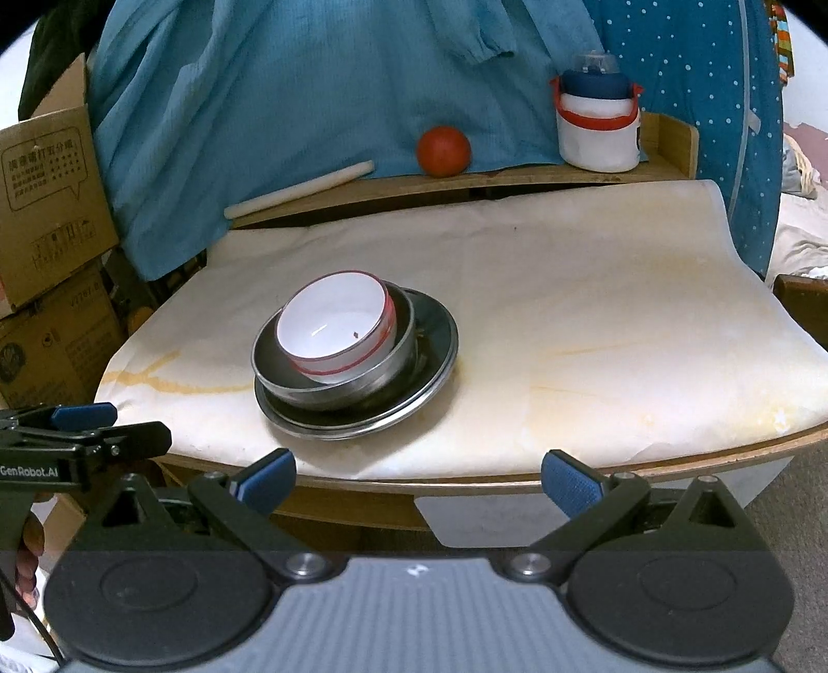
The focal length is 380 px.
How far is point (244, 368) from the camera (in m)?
0.266
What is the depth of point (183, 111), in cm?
26.5
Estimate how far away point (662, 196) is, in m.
0.345
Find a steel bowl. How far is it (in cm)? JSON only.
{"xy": [274, 370], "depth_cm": 22.7}
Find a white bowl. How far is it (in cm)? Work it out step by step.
Location: (337, 325)
Edges: (289, 358), (389, 294)
Size in pixels = sqrt((389 - 289)^2 + (358 - 294)^2) = 119 px
Real size ≈ 7.0 cm
Depth = focal length * real size / size in pixels = 380 * 7.0 / 119 = 22.4 cm
